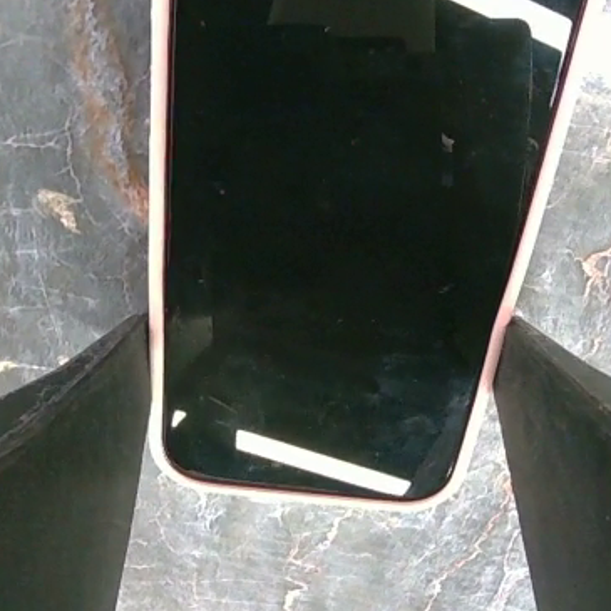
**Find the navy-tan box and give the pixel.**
I'd need a view that shows the navy-tan box, and this one doesn't.

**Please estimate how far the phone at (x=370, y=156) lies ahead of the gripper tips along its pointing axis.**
Approx. 0.8 cm.

